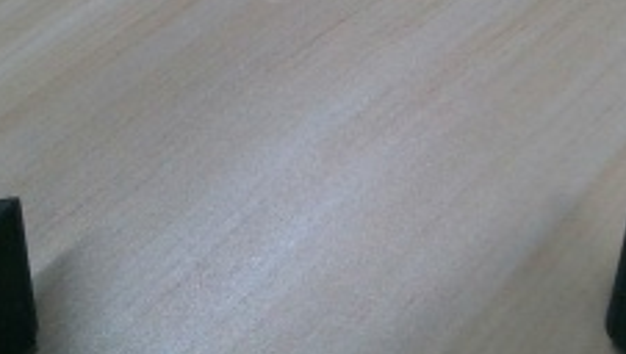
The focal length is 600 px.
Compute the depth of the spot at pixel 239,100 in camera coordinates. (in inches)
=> Estimated at 5.1 inches.
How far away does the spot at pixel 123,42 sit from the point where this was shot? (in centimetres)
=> Roughly 13.6 centimetres from the viewpoint.
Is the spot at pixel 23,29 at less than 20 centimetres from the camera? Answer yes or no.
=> Yes
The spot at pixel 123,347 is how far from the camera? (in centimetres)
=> 10.6 centimetres.
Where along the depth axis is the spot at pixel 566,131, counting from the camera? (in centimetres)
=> The camera is 13.1 centimetres from the spot at pixel 566,131.
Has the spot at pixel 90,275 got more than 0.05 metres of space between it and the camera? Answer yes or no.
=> Yes
